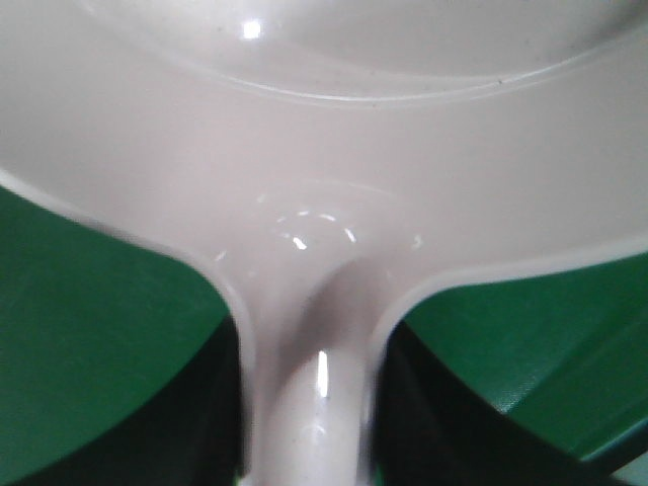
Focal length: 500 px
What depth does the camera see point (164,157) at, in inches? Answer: 4.5 in.
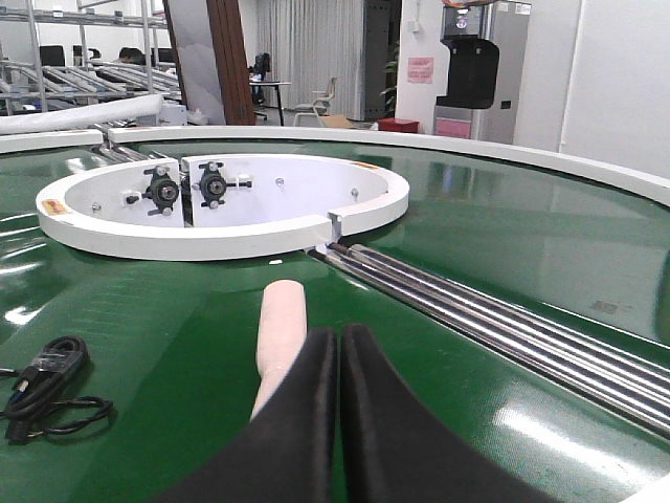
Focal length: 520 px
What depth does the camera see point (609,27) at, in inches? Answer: 122.3 in.
